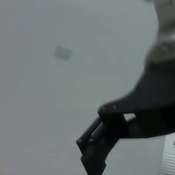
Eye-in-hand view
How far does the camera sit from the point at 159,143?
88.2 cm
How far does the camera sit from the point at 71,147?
90.3 cm
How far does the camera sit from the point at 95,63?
89.6 cm
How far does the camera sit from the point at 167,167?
288.0 cm
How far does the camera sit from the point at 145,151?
88.4 cm
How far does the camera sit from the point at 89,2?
89.7 cm
